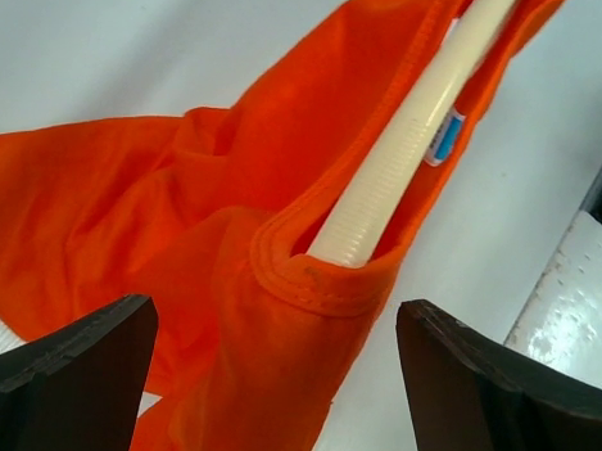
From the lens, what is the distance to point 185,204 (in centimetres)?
41.3

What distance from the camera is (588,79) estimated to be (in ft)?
1.968

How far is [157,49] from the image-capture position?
1.581 feet

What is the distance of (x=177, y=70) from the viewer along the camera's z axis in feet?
1.584

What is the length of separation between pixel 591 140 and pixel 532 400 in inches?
23.76

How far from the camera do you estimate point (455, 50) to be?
164 mm

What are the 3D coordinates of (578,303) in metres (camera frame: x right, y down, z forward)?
(0.295, 0.084, 0.531)

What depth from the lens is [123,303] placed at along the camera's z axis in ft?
0.432

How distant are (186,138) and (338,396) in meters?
0.266

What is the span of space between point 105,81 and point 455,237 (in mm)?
371

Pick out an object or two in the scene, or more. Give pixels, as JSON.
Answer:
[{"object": "hanger", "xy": [399, 153]}]

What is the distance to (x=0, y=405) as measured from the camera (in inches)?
2.77

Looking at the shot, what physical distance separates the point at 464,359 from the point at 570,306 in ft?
1.669

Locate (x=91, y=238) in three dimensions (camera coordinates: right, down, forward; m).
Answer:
(-0.172, 0.011, 0.409)

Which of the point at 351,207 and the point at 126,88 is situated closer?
the point at 351,207

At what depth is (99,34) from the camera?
471 mm

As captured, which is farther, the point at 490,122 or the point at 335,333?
the point at 490,122

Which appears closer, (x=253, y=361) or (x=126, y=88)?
(x=253, y=361)
